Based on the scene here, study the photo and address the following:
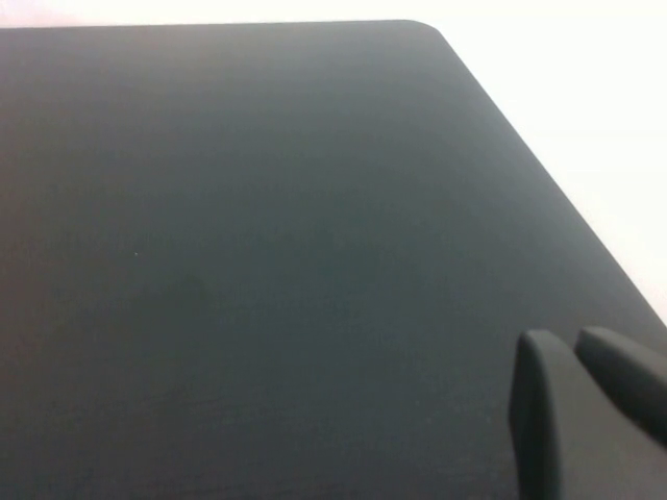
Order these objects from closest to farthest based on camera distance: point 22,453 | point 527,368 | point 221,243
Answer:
point 527,368 < point 22,453 < point 221,243

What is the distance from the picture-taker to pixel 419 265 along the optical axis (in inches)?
11.78

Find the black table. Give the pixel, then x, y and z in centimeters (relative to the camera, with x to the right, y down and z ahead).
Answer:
(230, 261), at (-4.6, -0.1, 29.1)

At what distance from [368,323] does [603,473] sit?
198mm

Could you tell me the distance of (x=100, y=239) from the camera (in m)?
0.295

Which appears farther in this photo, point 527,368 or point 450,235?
point 450,235

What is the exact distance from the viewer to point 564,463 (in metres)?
0.073

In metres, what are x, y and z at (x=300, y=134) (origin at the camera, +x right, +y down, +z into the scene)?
(-0.019, -0.077, 0.380)

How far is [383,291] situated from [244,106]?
0.180 m

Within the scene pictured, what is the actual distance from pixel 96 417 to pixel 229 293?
0.251 feet

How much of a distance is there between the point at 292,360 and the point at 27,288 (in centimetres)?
11.5

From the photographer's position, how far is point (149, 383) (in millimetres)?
236

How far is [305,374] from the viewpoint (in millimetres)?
246

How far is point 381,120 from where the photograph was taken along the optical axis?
402 millimetres

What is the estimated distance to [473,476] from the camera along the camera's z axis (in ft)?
0.700

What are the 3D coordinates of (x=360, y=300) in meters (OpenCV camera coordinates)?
(0.013, 0.016, 0.278)

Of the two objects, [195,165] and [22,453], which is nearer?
[22,453]

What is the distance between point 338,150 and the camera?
370mm
